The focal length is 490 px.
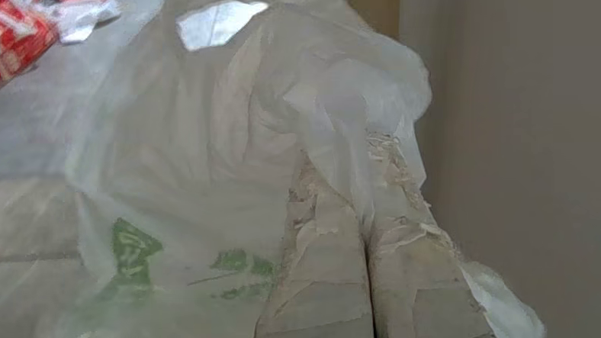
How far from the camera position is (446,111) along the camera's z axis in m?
0.679

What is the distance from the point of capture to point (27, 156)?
1265 mm

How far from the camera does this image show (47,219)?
3.619 feet

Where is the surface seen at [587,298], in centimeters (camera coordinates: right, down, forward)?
(22.5, 10.2, 37.7)

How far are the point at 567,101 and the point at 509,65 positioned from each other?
110 millimetres

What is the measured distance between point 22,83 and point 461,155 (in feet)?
4.610

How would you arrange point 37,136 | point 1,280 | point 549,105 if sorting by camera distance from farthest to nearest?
point 37,136
point 1,280
point 549,105

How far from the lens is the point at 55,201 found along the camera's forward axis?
1141mm

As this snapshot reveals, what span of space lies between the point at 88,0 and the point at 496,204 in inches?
65.06

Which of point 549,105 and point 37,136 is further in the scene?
point 37,136

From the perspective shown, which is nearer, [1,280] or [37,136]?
[1,280]

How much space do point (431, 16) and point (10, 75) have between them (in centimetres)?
139.6

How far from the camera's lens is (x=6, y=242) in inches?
41.99

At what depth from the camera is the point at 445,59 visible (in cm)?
66.4

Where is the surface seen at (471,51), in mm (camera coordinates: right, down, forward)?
(196, -135, 562)

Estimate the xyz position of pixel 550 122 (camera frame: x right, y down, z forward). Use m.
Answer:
(0.202, -0.038, 0.395)

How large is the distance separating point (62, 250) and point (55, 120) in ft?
1.597

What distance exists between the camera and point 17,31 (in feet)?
4.862

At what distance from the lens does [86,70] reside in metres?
1.538

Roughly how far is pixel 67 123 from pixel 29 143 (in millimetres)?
108

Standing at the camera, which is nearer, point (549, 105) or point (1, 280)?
point (549, 105)

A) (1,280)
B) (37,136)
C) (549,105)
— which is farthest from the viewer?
(37,136)

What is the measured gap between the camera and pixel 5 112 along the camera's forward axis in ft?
4.669
